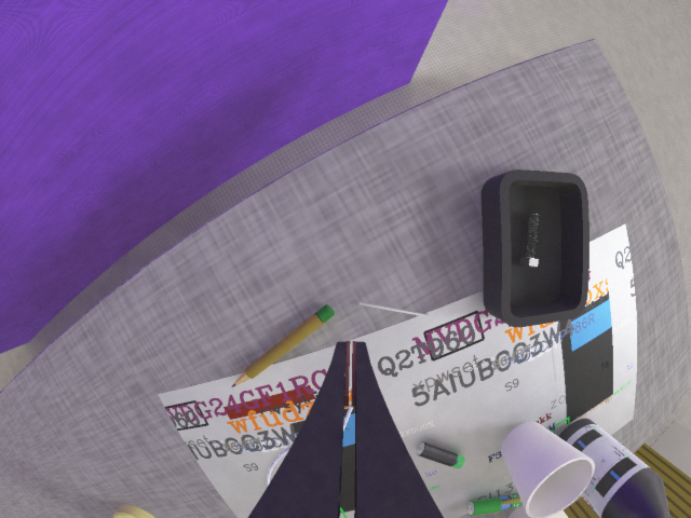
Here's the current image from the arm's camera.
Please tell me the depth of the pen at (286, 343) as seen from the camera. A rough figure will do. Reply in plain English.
The pen at (286, 343) is at a depth of 25 cm.
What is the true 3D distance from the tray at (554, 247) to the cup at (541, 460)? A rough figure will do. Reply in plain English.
The tray at (554, 247) and the cup at (541, 460) sit about 19 cm from each other.
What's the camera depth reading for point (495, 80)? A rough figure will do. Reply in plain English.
Point (495, 80) sits 24 cm from the camera.
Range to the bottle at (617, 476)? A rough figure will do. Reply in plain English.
Measured from the camera, the bottle at (617, 476) is 17 cm away.
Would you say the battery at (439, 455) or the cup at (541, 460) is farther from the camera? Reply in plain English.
Looking at the battery at (439, 455) and the cup at (541, 460), the one further back is the battery.
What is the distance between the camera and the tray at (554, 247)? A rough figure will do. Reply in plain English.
Measured from the camera, the tray at (554, 247) is 25 cm away.
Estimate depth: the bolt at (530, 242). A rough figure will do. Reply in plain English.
In camera coordinates, the bolt at (530, 242) has a depth of 24 cm.
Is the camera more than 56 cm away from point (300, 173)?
No
